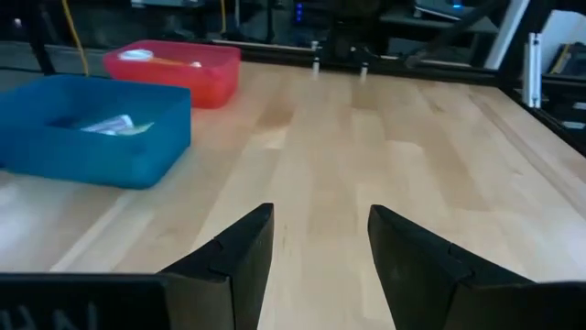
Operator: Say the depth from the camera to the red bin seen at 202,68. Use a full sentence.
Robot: Measured from the camera, the red bin seen at 202,68 is 17.1 inches away.
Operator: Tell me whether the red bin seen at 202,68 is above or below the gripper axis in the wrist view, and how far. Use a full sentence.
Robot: Measured in the wrist cam image, the red bin seen at 202,68's vertical distance from the end effector's aim line is 1.8 inches up.
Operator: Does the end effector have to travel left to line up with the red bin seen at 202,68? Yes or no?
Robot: Yes.
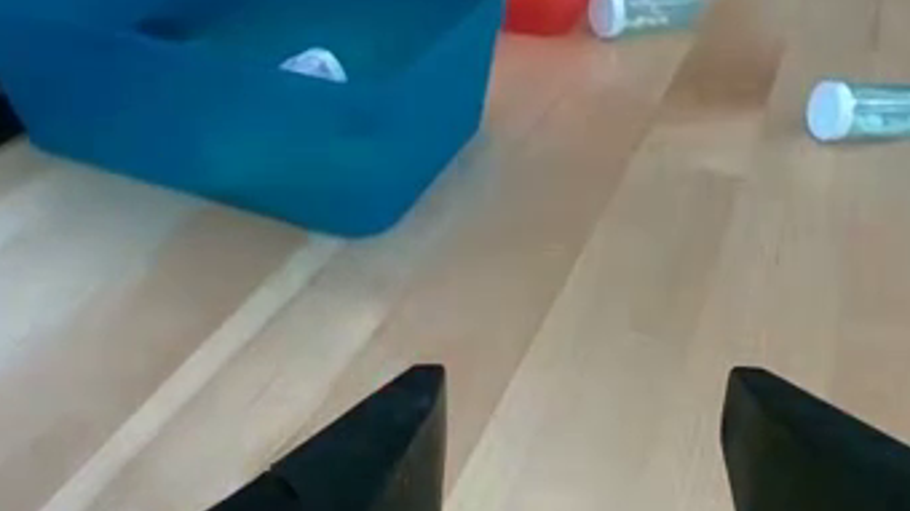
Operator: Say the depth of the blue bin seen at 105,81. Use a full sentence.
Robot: Measured from the camera, the blue bin seen at 105,81 is 12.3 inches away.
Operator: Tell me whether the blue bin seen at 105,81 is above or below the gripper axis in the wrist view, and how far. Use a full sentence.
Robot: Measured in the wrist cam image, the blue bin seen at 105,81's vertical distance from the end effector's aim line is 0.4 inches up.
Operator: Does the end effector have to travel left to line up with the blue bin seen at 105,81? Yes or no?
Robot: Yes.
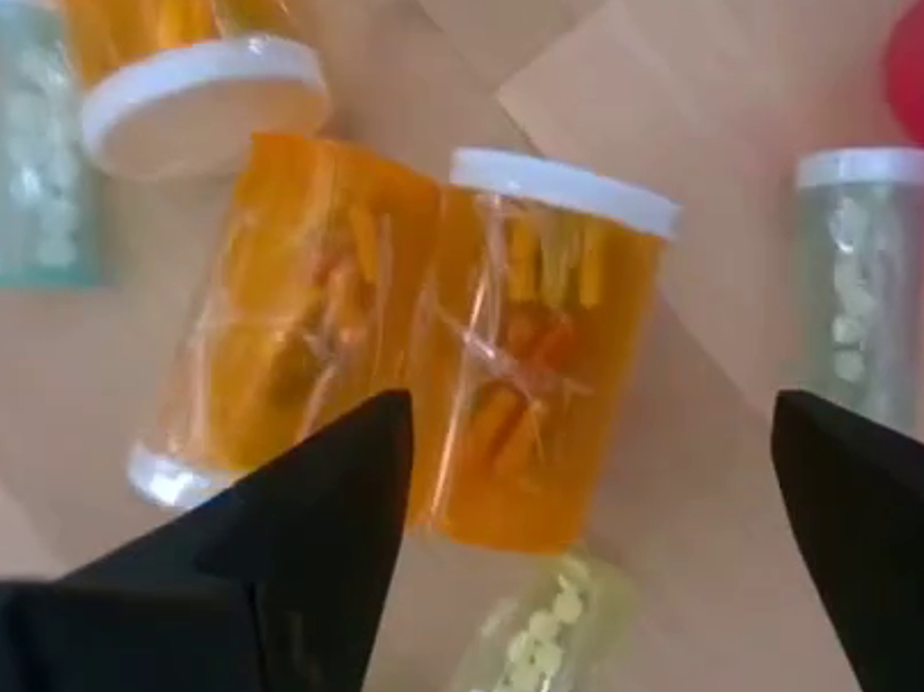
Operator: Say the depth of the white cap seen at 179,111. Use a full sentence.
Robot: Measured from the camera, the white cap seen at 179,111 is 5.4 inches away.
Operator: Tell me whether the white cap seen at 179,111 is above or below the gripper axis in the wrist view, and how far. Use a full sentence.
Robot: Measured in the wrist cam image, the white cap seen at 179,111's vertical distance from the end effector's aim line is 1.6 inches up.
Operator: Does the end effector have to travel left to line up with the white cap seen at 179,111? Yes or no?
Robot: Yes.
